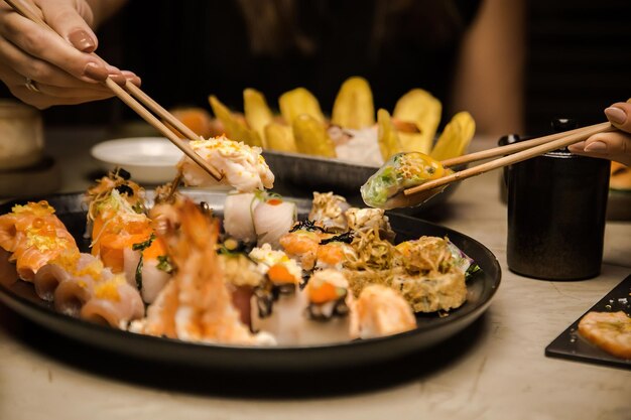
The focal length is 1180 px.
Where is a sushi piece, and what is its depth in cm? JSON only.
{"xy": [195, 283], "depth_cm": 57.9}
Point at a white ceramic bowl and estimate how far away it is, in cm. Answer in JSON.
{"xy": [140, 157], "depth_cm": 102.8}
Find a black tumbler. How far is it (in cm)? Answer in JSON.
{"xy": [556, 216], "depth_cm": 72.5}
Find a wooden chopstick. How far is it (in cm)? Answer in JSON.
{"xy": [516, 155], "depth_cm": 67.3}
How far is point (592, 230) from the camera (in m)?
0.728
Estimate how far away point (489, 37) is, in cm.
135.0
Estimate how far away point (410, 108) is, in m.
0.964
